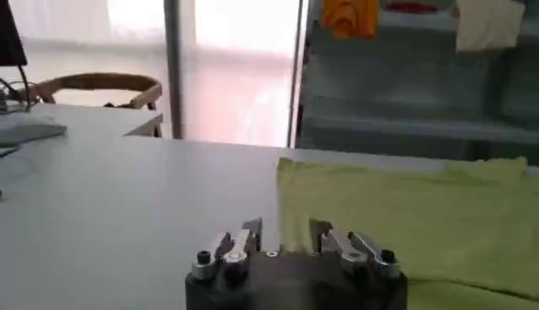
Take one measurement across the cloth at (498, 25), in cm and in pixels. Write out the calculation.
Actual span ≈ 19.4 cm
Edges: (458, 25), (520, 25)
Span in the image = 520 - 458 = 62 px
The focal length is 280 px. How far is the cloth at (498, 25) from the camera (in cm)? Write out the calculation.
Distance = focal length * actual span / span in the image = 280 * 19.4 / 62 = 87.6 cm
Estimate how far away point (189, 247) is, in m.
0.253
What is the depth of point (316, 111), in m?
1.100
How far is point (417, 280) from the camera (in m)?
0.231
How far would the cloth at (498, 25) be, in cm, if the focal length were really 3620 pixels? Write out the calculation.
Distance = focal length * actual span / span in the image = 3620 * 19.4 / 62 = 1132.7 cm
